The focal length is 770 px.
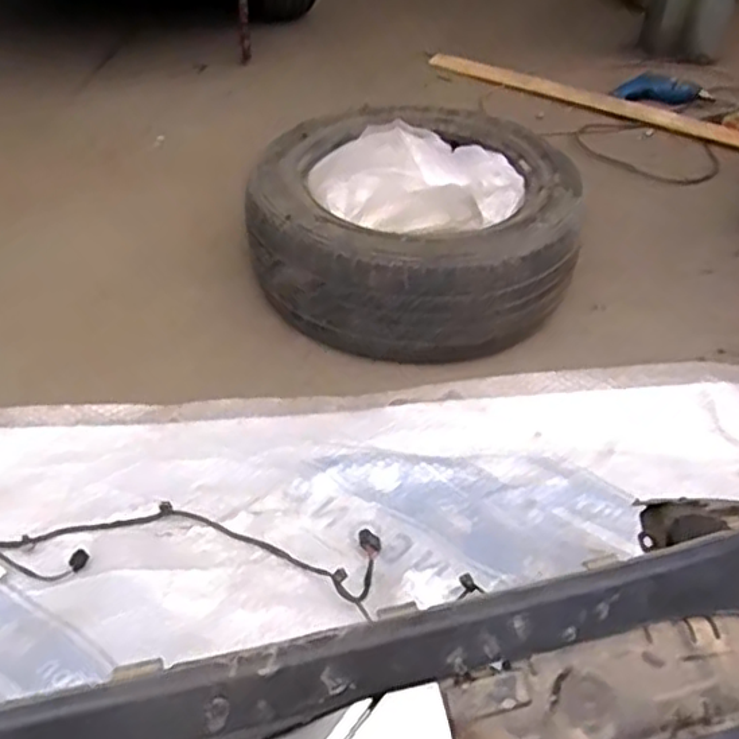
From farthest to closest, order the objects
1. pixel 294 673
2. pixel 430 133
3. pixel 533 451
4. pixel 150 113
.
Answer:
1. pixel 150 113
2. pixel 430 133
3. pixel 533 451
4. pixel 294 673

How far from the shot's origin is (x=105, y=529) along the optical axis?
40.62 inches

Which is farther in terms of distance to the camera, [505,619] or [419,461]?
[419,461]

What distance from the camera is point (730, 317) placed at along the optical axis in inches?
57.30

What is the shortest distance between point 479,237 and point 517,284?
0.096m

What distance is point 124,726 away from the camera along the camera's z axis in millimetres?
306

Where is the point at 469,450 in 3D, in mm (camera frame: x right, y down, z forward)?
(149, 121, 1158)

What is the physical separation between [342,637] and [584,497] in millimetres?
825

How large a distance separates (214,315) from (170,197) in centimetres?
30.2

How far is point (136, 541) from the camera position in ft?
3.334

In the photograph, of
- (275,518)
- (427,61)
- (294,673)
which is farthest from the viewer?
(427,61)

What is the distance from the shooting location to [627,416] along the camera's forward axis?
1194 millimetres

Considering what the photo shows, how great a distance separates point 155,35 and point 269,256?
138.3 centimetres

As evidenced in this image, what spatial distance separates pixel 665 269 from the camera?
1.571 m

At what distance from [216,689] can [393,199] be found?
106.3 cm

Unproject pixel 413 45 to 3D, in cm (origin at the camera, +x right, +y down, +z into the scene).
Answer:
(13.5, -98.5, 234.7)

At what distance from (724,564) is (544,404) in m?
0.797

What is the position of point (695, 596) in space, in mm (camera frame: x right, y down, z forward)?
(171, 120, 406)

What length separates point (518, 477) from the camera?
3.679ft

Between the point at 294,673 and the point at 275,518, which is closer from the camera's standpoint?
the point at 294,673

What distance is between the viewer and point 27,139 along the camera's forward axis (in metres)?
1.726

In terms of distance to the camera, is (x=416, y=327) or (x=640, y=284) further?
(x=640, y=284)

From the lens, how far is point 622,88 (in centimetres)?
217.4
